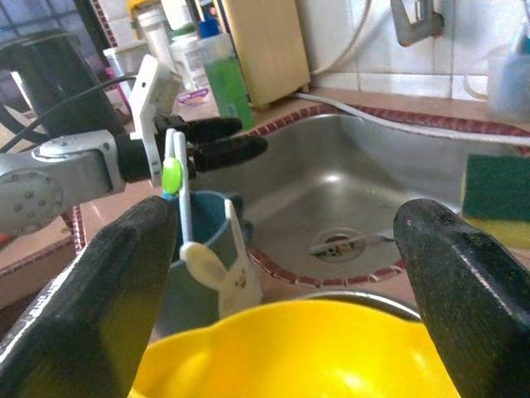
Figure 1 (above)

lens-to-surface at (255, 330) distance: 17.0 cm
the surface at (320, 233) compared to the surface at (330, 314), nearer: the surface at (330, 314)
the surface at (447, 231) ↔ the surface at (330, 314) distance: 11.1 cm
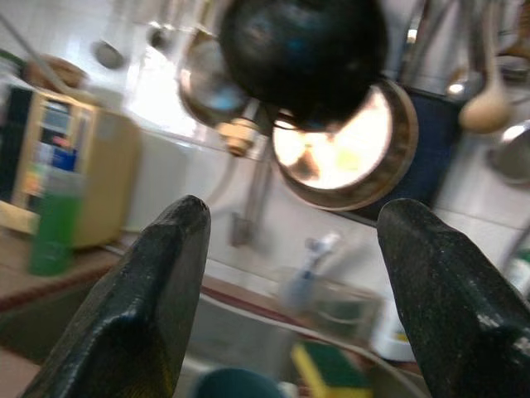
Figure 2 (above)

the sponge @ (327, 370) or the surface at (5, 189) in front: the sponge @ (327, 370)
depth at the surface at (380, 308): 58.8 cm
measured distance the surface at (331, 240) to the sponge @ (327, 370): 22.1 cm
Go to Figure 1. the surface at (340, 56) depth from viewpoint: 64.9 cm
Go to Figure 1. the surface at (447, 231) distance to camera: 7.5 cm
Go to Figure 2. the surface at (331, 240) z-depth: 59.7 cm
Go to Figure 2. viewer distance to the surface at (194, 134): 74.2 cm
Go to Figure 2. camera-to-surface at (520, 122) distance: 58.6 cm
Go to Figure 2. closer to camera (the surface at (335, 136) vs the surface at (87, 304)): the surface at (87, 304)
